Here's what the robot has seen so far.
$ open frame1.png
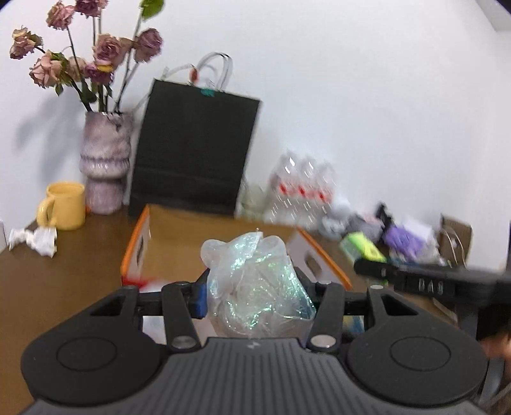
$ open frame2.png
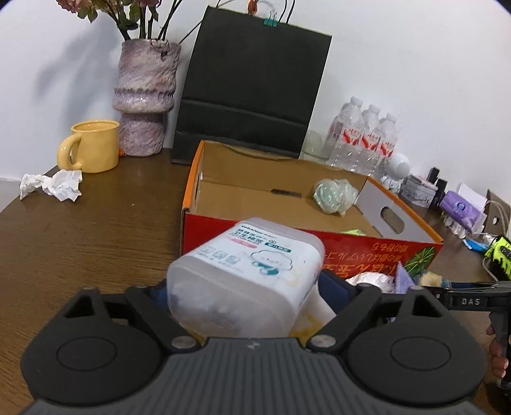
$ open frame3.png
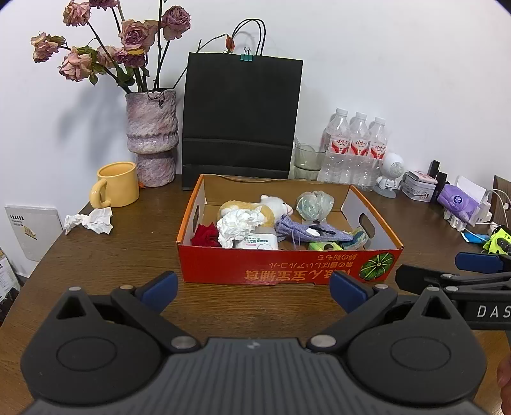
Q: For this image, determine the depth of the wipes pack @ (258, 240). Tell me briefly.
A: About 348 mm.
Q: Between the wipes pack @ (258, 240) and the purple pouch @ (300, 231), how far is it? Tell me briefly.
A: It comes to 79 mm.
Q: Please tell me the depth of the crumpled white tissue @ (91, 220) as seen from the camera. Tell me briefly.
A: Close to 394 mm.
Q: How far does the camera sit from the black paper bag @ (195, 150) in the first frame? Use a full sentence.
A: The camera is 503 mm from the black paper bag @ (195, 150) in the first frame.
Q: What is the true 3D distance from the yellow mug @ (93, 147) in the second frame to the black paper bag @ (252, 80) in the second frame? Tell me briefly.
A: It comes to 309 mm.
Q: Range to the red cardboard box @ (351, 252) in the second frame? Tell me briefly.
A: I'd estimate 221 mm.
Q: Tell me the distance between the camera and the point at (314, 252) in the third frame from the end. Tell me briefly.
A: About 459 mm.
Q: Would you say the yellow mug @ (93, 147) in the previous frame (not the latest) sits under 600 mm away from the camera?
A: Yes
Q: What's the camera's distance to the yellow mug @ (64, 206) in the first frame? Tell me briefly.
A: 369 mm.
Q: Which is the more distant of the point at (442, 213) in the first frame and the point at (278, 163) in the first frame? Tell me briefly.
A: The point at (442, 213) in the first frame, I'd say.
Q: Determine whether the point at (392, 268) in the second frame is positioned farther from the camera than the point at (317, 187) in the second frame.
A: No
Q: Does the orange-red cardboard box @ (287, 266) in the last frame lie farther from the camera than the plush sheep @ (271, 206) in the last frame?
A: No
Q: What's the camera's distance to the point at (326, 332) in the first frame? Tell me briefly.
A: 64 mm, roughly.
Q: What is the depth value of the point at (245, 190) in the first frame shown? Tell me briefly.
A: About 661 mm from the camera.
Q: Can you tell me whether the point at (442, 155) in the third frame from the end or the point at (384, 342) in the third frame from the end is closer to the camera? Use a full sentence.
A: The point at (384, 342) in the third frame from the end sits closer.
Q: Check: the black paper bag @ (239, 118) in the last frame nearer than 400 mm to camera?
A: No
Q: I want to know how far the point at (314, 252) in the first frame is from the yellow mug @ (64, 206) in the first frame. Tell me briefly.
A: I'd say 519 mm.
